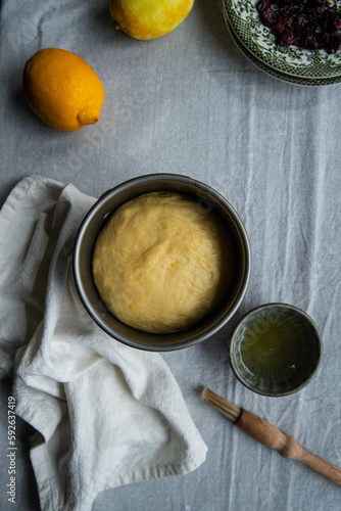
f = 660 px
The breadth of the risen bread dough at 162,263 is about 124mm.
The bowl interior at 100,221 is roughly 157mm across.
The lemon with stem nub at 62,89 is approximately 71mm in width.
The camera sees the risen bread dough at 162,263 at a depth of 578mm.
